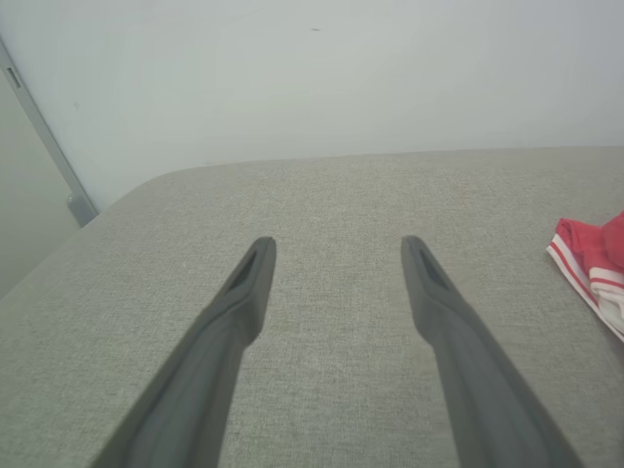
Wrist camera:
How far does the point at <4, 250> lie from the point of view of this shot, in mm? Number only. 679
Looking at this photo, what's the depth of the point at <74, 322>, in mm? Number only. 274
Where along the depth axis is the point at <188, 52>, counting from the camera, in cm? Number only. 59.6
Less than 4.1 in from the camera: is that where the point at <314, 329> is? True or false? False
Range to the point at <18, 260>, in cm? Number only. 70.9
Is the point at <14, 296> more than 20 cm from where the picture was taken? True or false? True
